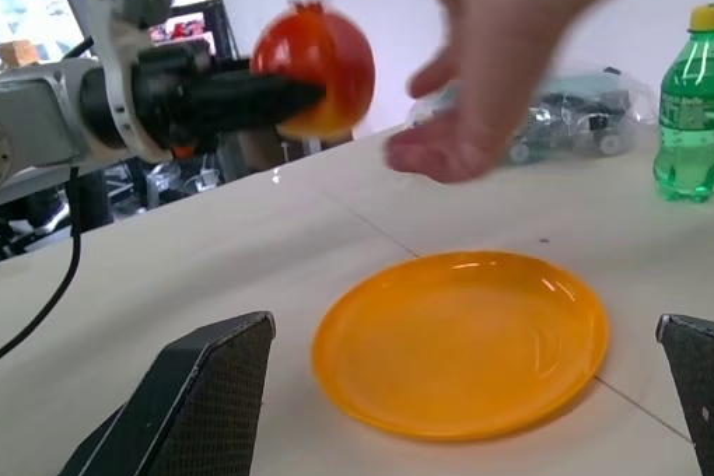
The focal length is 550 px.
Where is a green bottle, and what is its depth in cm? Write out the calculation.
Location: (696, 109)
Endpoints: (691, 200), (710, 3)
Span in the image = √((710 - 691)² + (200 - 3)²) = 198 px
Real span ≈ 16.6 cm
Depth = focal length · real span / span in the image = 550 · 16.6 / 198 = 46.1 cm
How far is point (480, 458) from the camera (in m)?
0.304
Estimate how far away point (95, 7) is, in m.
0.290
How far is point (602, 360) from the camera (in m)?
0.346
